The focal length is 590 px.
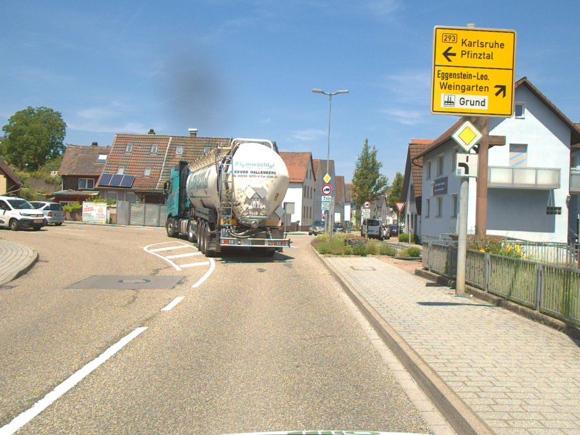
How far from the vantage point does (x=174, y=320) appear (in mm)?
8744

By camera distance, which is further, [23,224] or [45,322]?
[23,224]

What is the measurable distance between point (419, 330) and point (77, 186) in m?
54.5

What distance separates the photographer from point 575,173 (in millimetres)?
31237

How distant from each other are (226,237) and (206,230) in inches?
107

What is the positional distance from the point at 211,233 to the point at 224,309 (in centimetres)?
1055

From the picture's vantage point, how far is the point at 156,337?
7420 mm

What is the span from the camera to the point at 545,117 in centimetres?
3104

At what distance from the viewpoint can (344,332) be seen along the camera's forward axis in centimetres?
779

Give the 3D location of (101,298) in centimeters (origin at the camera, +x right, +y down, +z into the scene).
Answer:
(-346, 141, 1086)

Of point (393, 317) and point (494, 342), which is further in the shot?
point (393, 317)

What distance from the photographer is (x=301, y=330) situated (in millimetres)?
7933

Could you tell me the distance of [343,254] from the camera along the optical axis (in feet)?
69.8

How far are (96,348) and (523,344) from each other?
4.86 m

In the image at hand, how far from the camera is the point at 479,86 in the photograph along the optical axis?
34.2 feet

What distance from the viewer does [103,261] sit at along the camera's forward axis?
18434 mm

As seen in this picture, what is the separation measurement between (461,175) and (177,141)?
49.4m

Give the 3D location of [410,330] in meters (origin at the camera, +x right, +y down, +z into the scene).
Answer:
(1.50, 1.34, 7.26)

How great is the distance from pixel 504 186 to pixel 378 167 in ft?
69.9

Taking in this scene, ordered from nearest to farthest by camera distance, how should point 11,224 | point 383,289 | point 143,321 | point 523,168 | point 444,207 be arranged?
point 143,321 → point 383,289 → point 523,168 → point 11,224 → point 444,207

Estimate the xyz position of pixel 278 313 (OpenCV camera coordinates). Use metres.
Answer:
(-0.17, 1.45, 9.32)

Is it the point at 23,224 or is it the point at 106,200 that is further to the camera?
the point at 106,200

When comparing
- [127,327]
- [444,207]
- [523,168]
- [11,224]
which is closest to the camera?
[127,327]
